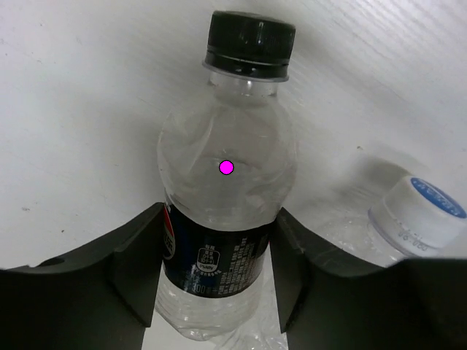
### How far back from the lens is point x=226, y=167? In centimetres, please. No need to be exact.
11 centimeters

